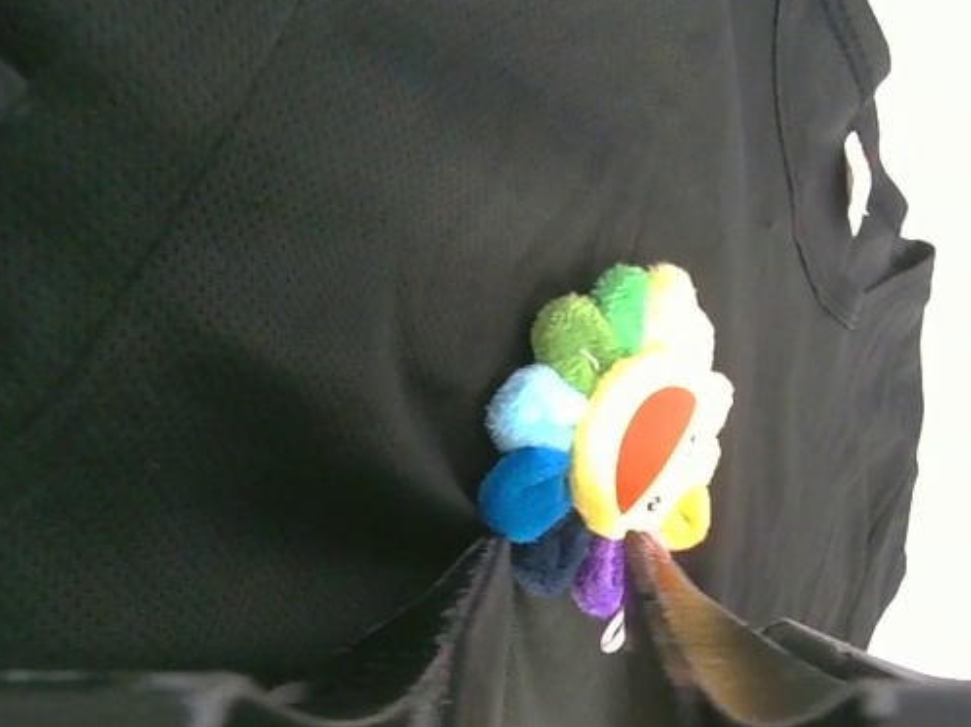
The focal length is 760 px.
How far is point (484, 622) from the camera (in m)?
0.104
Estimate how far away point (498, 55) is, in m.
0.110
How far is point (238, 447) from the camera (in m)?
0.092
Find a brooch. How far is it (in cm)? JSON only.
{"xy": [601, 429], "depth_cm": 13.0}
